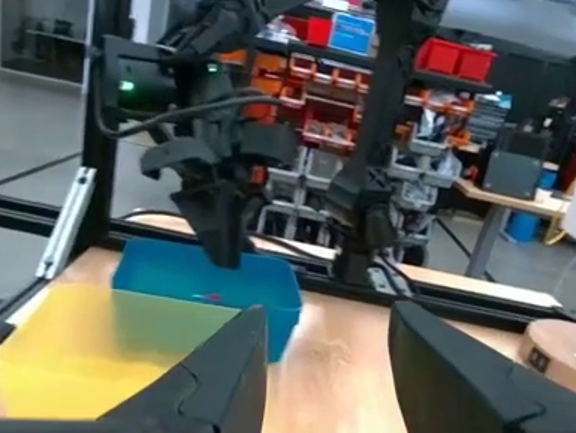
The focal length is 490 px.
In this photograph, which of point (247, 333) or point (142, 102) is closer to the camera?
point (247, 333)

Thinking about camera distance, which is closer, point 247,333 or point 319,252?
point 247,333

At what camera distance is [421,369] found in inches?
3.33

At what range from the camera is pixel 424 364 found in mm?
83

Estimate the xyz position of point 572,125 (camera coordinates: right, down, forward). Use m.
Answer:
(2.243, -0.717, 3.875)

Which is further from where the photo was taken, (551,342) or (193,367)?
(551,342)

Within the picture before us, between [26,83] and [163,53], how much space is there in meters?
5.74

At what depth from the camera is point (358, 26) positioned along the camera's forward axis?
6.662 feet

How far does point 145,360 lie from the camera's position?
43.4 centimetres

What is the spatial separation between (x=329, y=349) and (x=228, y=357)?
0.47 meters

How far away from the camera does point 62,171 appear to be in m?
3.34

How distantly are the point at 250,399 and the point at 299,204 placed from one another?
217.6cm

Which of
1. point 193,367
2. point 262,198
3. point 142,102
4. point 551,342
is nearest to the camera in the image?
point 193,367

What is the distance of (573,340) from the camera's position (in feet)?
1.95

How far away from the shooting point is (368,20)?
80.16 inches

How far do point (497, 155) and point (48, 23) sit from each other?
15.872ft

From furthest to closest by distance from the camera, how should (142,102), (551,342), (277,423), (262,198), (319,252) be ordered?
1. (319,252)
2. (551,342)
3. (262,198)
4. (142,102)
5. (277,423)

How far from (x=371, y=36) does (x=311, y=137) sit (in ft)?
1.58

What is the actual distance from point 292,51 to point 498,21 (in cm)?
286.7

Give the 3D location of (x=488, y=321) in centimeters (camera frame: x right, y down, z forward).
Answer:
(27.4, 14.4, 66.1)

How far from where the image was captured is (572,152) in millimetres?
3893

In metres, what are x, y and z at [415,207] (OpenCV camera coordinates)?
(0.573, -0.038, 2.200)

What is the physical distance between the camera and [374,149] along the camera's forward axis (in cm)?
62.2
